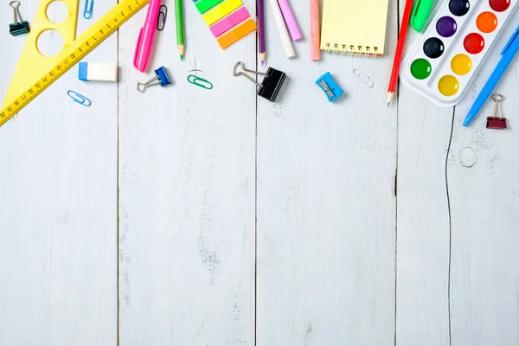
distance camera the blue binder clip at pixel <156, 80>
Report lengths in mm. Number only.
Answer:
1005
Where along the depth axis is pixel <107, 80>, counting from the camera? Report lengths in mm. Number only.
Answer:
1002
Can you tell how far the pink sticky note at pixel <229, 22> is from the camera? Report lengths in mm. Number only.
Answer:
999
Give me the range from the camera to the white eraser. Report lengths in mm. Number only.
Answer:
998
